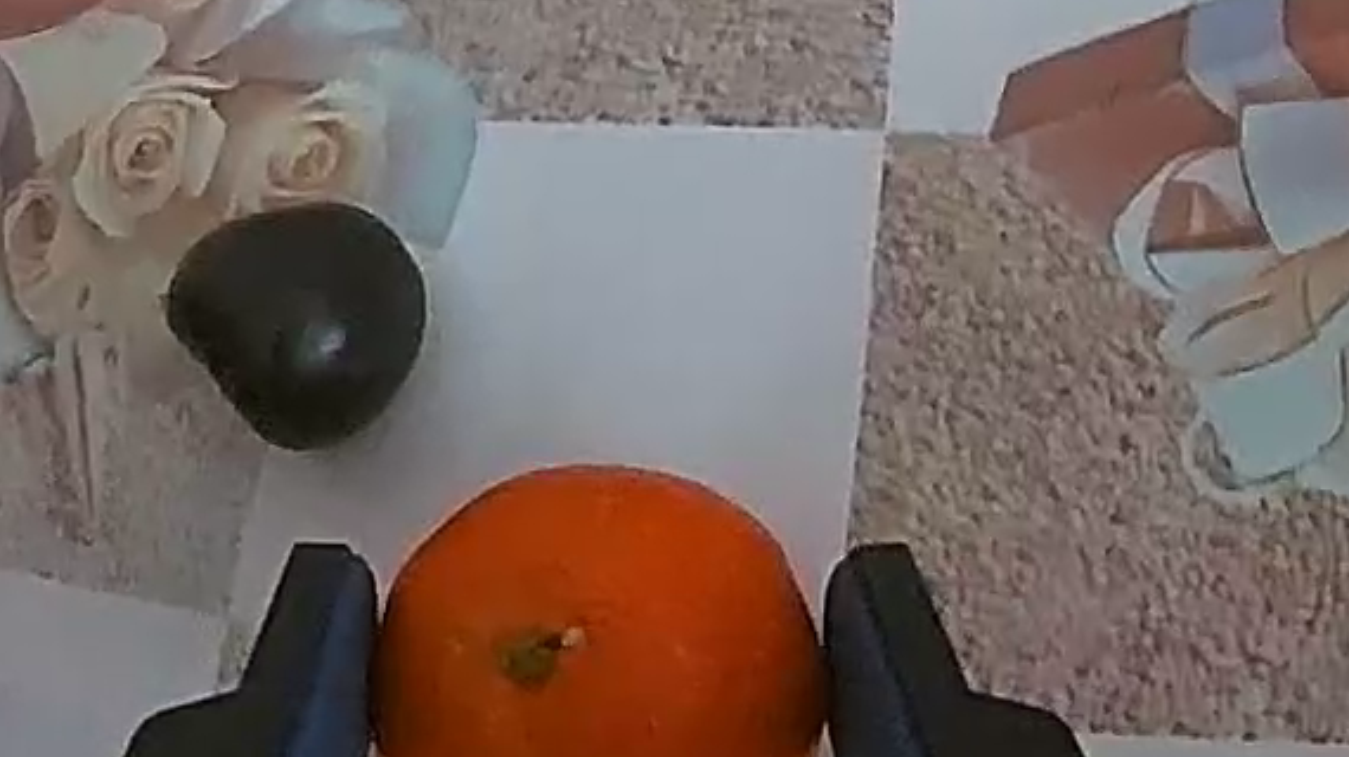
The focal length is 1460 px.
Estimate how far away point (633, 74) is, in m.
0.167
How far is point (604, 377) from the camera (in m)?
0.154
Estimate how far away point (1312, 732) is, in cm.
12.0
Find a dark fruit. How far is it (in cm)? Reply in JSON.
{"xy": [297, 311], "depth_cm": 14.7}
